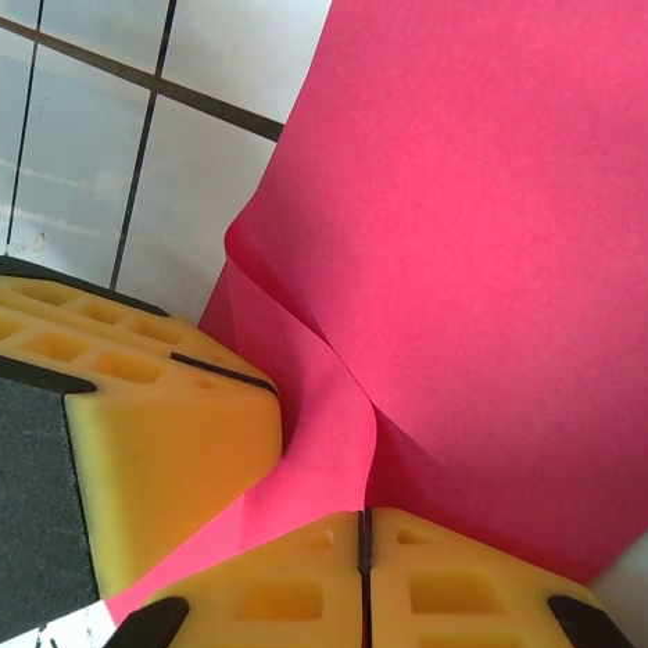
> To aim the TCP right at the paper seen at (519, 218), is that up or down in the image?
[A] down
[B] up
[B]
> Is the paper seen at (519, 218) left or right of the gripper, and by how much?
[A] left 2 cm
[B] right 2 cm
[B]
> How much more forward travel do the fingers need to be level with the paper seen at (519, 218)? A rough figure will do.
1 cm.
